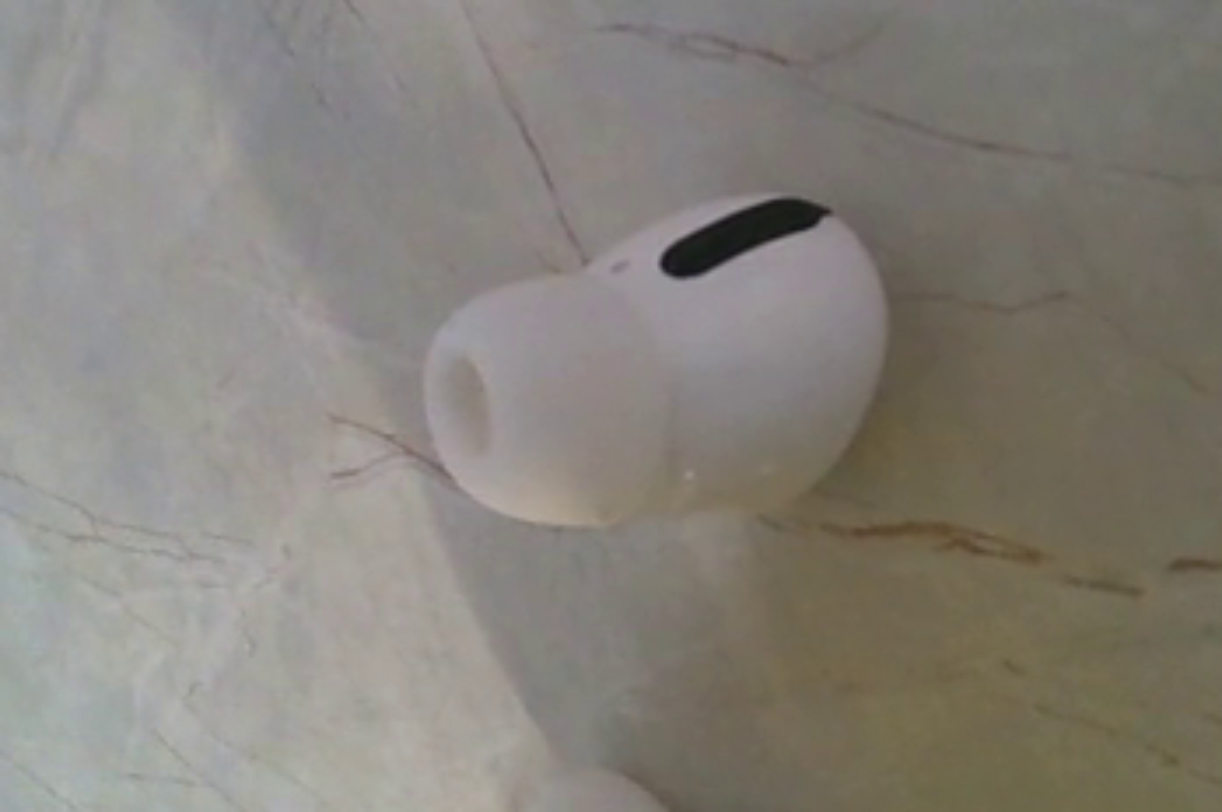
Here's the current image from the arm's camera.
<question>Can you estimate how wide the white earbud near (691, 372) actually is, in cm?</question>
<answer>1.4 centimetres</answer>
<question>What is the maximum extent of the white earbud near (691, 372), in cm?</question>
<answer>2.3 centimetres</answer>
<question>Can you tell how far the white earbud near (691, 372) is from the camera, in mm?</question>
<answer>65 millimetres</answer>
